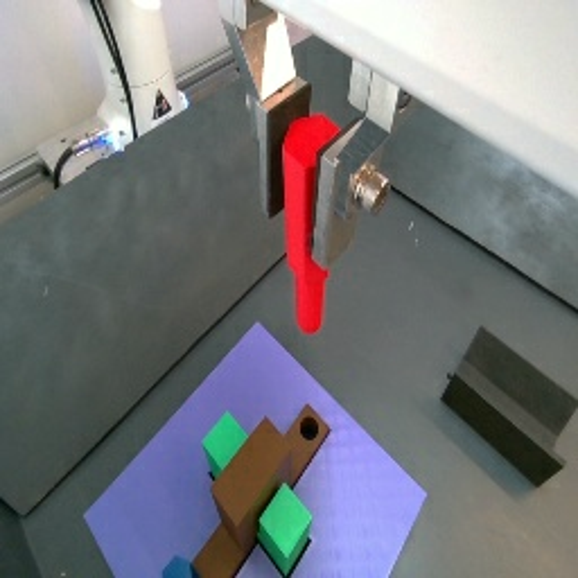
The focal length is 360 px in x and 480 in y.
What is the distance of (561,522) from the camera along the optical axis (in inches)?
14.75

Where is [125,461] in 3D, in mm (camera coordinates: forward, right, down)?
(406, -181, 148)

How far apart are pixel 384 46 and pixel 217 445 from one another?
11.02 inches

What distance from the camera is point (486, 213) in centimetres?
57.1

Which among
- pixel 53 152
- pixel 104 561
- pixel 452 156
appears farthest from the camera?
pixel 53 152

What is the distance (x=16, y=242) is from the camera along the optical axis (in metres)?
0.365

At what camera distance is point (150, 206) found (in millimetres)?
448

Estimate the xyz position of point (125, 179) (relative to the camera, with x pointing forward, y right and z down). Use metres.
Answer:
(0.432, -0.193, -0.103)

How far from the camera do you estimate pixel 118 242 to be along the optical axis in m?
0.427

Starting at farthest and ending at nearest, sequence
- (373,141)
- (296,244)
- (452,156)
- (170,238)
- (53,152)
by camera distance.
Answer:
1. (53,152)
2. (452,156)
3. (170,238)
4. (296,244)
5. (373,141)

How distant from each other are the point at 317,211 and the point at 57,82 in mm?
879

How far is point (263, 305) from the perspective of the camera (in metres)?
0.519

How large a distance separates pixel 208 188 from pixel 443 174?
398 mm

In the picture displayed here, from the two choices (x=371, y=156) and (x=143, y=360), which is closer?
(x=371, y=156)

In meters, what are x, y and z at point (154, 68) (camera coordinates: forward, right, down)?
(0.539, -0.196, -0.257)

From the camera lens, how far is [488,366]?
45.0cm

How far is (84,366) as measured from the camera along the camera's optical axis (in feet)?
1.325

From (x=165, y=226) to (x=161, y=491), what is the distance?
24.2 centimetres

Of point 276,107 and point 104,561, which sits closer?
point 276,107

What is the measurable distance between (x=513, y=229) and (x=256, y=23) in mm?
572

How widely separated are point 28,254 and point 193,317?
19.2 centimetres

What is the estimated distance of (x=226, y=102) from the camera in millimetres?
506

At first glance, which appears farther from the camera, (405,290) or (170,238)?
(405,290)
